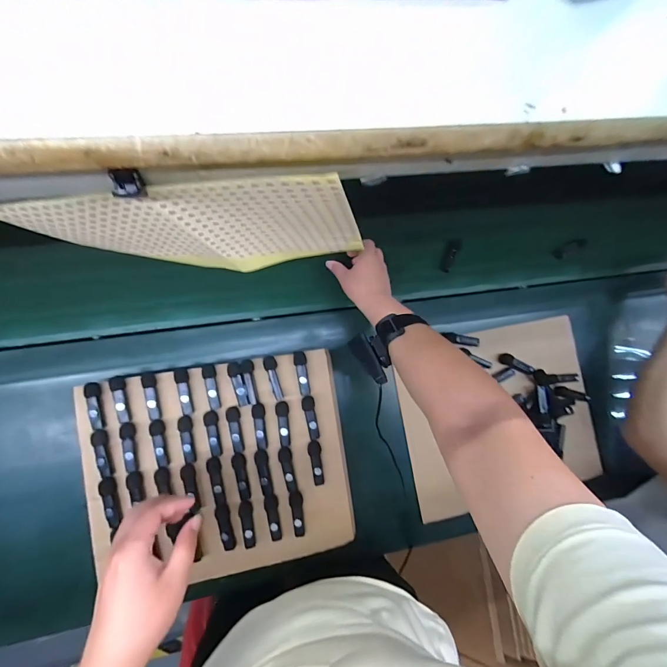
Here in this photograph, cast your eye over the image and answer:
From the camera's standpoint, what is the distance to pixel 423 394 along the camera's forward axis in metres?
0.391

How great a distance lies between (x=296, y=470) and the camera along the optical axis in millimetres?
513

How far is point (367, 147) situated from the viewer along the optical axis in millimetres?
152

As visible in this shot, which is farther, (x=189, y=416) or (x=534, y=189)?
(x=534, y=189)

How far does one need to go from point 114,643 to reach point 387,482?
448 mm

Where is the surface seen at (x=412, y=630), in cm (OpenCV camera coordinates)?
(9.1, 34.1, 40.0)

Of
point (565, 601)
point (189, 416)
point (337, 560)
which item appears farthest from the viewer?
point (337, 560)

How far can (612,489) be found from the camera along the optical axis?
65.2 centimetres

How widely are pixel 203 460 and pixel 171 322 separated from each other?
0.223 meters

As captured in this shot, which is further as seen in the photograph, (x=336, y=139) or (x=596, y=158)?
(x=596, y=158)

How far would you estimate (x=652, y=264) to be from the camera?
662 millimetres

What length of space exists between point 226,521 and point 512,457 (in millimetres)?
393

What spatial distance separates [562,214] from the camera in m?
0.762

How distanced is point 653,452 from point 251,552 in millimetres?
625

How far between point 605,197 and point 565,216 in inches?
5.95

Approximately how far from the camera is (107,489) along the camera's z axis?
47.1 centimetres

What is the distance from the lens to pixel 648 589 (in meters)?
0.179

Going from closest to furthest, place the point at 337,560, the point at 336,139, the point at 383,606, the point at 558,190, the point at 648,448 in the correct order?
the point at 336,139 < the point at 383,606 < the point at 648,448 < the point at 337,560 < the point at 558,190

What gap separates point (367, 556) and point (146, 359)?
21.25 inches

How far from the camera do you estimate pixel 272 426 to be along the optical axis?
509 mm

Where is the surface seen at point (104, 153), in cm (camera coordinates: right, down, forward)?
(-8.7, -6.8, 13.3)

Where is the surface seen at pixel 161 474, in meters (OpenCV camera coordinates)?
(-0.237, 0.194, 0.481)

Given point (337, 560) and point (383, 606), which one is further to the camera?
point (337, 560)
